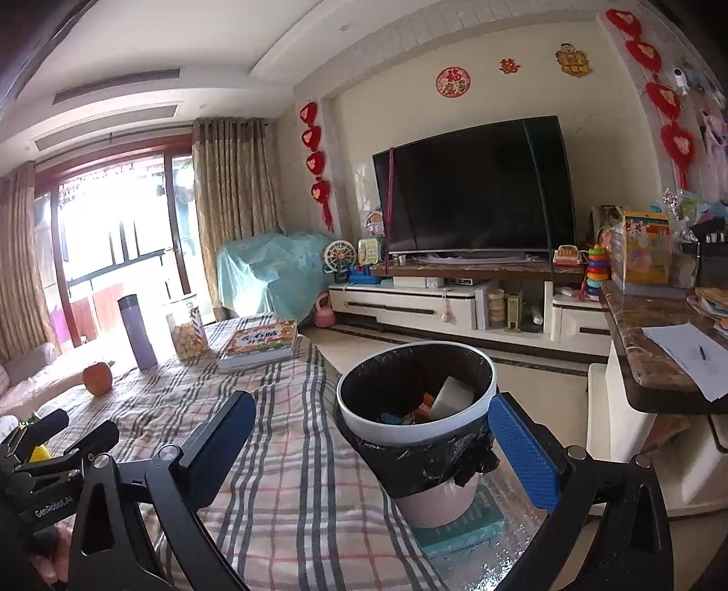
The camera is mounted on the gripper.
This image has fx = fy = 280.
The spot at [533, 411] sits 0.86 metres from the camera.
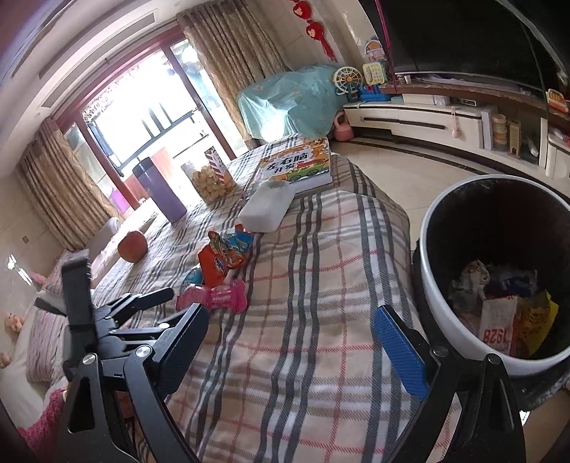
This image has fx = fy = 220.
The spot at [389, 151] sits 1.31 metres from the camera.
